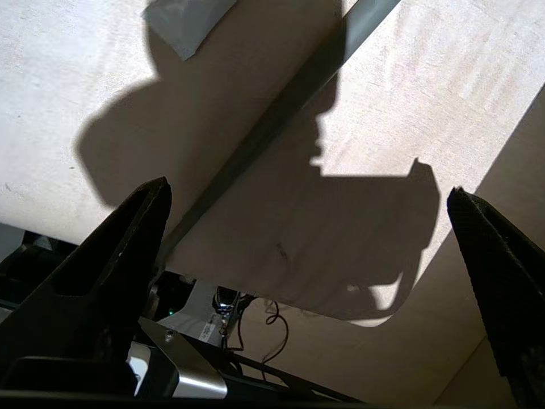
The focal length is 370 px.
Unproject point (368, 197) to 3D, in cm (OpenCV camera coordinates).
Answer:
(4.1, -0.3, 15.6)

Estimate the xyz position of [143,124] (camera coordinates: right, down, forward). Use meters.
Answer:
(-0.048, -0.030, 0.138)

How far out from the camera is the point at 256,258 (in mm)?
165

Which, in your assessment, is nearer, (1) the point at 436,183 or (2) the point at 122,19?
(2) the point at 122,19

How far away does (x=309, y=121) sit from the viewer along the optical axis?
0.141 meters

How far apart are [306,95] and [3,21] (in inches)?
4.06

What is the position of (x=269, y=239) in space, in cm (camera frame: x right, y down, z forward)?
(-0.1, 1.5, 16.2)

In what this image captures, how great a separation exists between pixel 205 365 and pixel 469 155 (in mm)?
331

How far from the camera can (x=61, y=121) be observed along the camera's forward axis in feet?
0.445

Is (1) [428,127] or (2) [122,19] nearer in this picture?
(2) [122,19]

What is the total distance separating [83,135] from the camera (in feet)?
0.453

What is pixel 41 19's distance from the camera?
0.122 meters

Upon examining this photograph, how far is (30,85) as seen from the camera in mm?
130

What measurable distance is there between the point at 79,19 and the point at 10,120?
0.148 ft

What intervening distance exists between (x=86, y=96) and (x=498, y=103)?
0.515ft

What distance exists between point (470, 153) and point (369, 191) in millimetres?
44

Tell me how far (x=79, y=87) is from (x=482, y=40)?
0.483 feet

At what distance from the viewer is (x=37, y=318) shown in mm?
67

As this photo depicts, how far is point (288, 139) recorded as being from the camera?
144mm

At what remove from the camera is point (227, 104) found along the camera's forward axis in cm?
13.7
